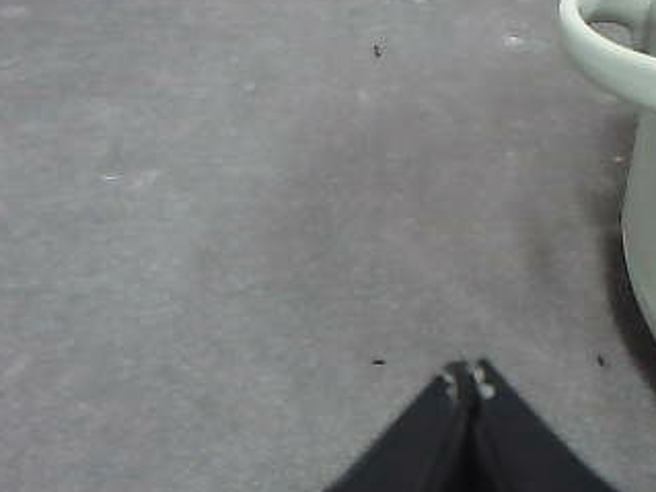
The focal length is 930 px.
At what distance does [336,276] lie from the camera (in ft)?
1.130

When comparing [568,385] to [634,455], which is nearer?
[634,455]

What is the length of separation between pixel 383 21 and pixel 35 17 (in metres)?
0.196

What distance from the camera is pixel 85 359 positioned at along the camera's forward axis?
31.8cm

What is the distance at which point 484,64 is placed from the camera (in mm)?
479

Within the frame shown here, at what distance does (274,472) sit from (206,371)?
49 mm

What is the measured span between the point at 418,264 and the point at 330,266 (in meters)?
0.033

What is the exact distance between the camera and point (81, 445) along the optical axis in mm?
289

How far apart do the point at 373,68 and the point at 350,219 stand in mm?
137

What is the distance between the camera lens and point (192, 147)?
0.427 metres

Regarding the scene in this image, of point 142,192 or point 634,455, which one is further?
point 142,192

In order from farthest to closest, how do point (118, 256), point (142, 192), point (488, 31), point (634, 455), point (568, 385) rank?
point (488, 31), point (142, 192), point (118, 256), point (568, 385), point (634, 455)

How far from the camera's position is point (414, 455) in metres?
0.101

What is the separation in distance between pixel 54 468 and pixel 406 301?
0.121 metres

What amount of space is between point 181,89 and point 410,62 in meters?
0.116

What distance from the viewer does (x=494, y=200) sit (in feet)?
1.234

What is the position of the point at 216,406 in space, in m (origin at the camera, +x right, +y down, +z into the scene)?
(-0.033, 0.049, 0.297)

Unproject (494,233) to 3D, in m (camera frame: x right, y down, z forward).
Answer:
(0.064, -0.005, 0.359)

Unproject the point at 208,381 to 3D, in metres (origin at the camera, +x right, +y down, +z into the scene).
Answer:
(-0.037, 0.043, 0.306)

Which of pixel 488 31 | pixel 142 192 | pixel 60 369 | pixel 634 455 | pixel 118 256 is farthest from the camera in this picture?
pixel 488 31

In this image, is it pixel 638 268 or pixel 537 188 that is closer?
pixel 638 268

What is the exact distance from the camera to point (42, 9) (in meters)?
0.565

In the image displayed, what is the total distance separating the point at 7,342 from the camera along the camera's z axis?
328 millimetres
